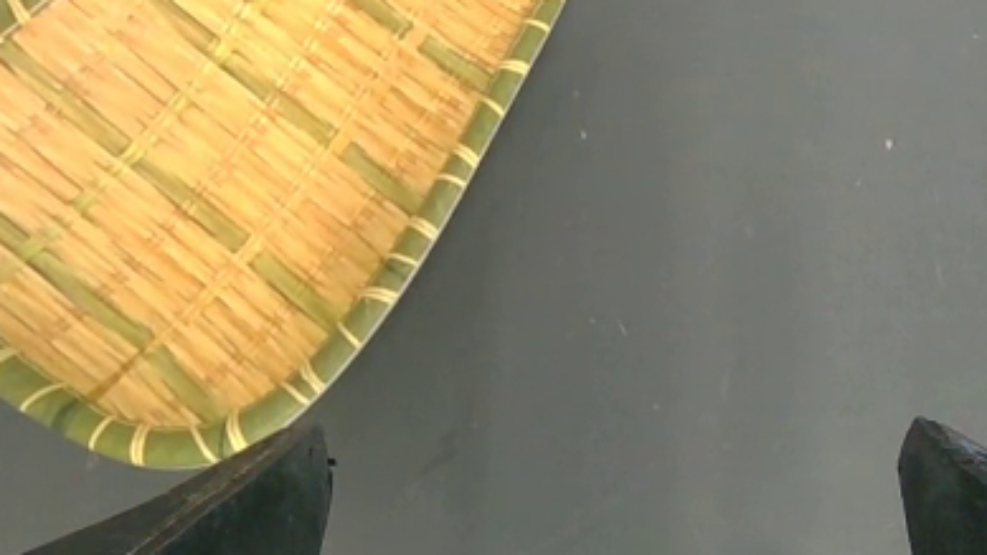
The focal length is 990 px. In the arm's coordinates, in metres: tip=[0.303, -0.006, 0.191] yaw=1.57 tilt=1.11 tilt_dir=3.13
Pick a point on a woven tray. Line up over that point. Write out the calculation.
Woven tray: at (186, 145)
Spot straight below the gripper: (607, 509)
Error right in the picture: about -0.140 m
Error up in the picture: about 0.119 m
Picture right, in the arm's axes = (cos(yaw), sin(yaw)) = (cos(1.57), sin(1.57)) = (0.001, 1.000)
Picture up, in the arm's axes = (-sin(yaw), cos(yaw)) = (-1.000, 0.001)
Move = error right * picture right + error up * picture up = -0.140 * (0.001, 1.000) + 0.119 * (-1.000, 0.001) = (-0.119, -0.140) m
New position = tip + move = (0.303, -0.006) + (-0.119, -0.140) = (0.184, -0.146) m
Distance to move = sqrt((-0.119)^2 + (-0.140)^2) = 0.184 m
Lined up before the move (within 0.02 m)? 0.184 >= 0.02, so no
